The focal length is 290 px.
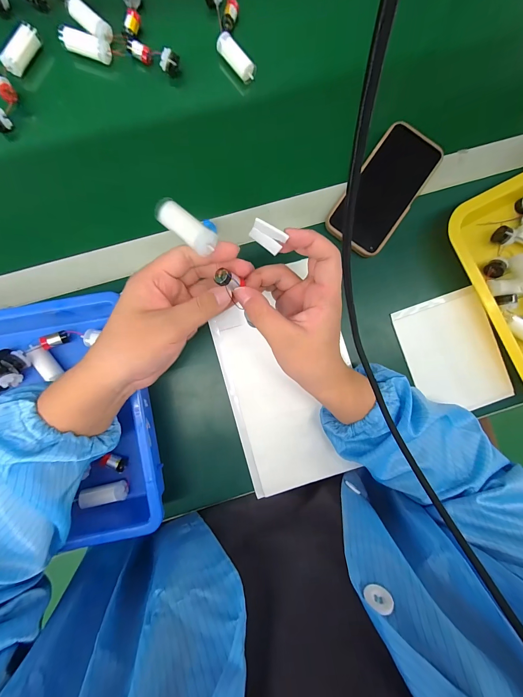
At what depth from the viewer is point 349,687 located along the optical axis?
165mm

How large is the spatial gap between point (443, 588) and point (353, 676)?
10.3 centimetres

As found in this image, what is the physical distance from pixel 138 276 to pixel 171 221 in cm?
5.1

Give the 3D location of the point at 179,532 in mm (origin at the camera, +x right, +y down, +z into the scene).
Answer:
(-89, 199, 315)

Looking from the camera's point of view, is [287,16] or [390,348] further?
[287,16]

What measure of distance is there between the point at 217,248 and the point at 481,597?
1.052 feet

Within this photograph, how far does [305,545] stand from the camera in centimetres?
26.5

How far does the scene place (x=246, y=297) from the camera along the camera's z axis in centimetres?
25.1

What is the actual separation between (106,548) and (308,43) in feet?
2.603

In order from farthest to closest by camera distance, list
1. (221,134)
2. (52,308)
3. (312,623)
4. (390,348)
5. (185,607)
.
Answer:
1. (221,134)
2. (390,348)
3. (52,308)
4. (185,607)
5. (312,623)

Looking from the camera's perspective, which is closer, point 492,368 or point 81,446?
point 81,446

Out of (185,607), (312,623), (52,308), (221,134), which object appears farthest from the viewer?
(221,134)

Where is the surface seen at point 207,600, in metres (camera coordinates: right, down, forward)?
(-0.042, 0.196, 0.226)

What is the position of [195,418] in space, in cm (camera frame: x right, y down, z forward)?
(-8.2, 8.7, 35.9)

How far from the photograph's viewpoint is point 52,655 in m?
0.211

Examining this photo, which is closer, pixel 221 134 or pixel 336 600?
pixel 336 600

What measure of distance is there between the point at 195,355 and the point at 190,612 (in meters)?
0.235

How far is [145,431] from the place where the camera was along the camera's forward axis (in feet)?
0.946

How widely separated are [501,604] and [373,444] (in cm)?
13.8

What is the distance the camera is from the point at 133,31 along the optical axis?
0.353m

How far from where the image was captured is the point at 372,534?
258 millimetres

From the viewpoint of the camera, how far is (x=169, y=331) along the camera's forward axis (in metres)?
0.226

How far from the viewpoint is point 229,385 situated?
35.2cm
